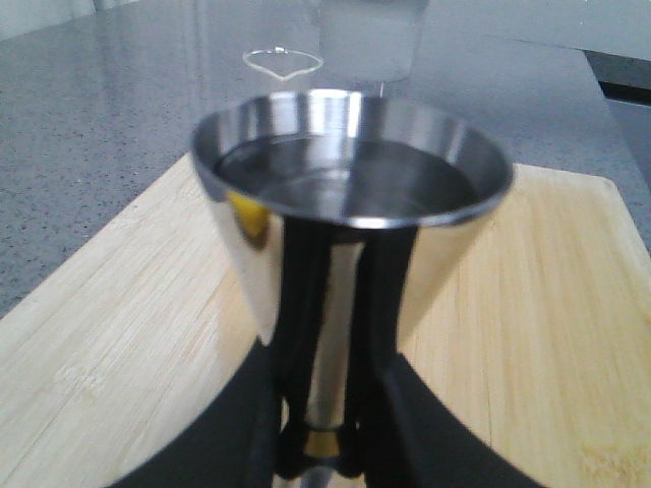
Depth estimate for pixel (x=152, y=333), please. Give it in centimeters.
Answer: Approximately 20.1 centimeters.
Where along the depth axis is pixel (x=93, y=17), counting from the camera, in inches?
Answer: About 25.0 inches from the camera.
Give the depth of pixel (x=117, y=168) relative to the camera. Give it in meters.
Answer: The camera is 0.340 meters from pixel (x=117, y=168).
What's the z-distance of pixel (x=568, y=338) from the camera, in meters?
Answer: It's about 0.217 meters away.
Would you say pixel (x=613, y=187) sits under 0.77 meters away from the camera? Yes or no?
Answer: yes
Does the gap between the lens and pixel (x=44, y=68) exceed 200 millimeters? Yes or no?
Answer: yes
